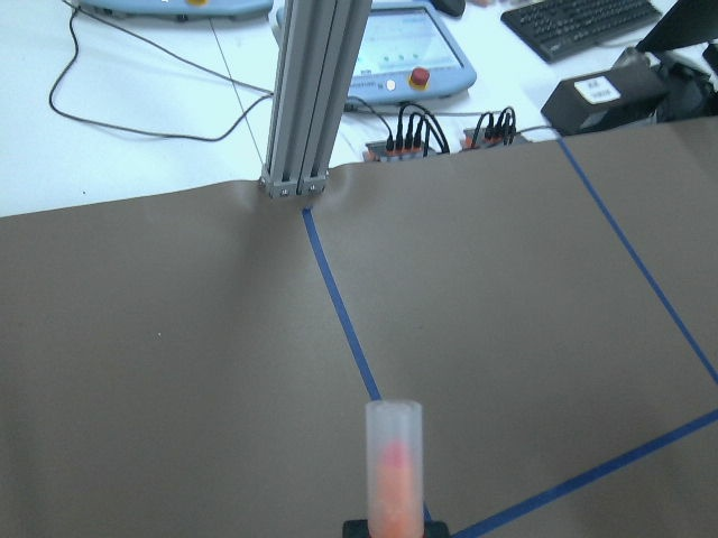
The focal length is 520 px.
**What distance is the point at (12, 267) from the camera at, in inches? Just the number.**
18.4

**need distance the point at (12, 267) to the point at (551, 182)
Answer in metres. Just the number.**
0.622

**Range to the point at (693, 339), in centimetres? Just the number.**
61.5

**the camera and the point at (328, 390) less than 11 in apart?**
no

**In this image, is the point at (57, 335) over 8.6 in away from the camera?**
yes

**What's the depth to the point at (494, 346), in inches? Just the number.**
21.5

